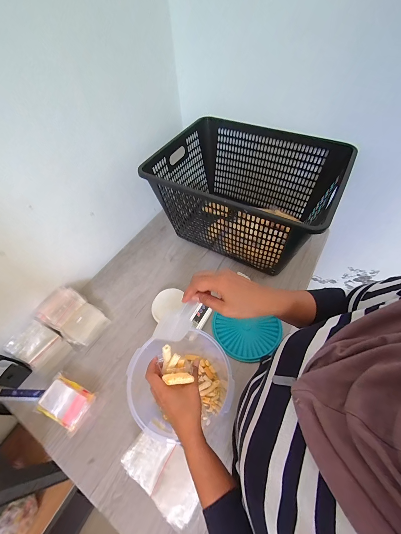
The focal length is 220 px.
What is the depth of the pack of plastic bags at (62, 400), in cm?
57.6
